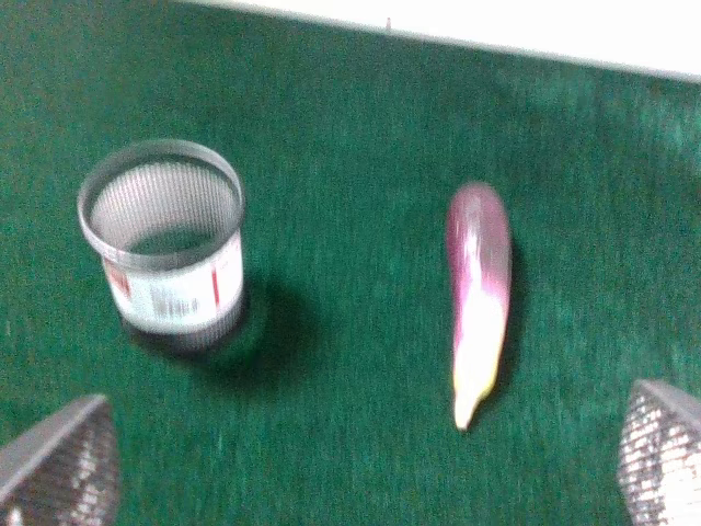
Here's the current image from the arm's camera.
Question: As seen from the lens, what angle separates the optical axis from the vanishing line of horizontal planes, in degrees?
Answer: 52 deg

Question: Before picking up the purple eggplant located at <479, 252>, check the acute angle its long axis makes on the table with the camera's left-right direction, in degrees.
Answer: 88 deg

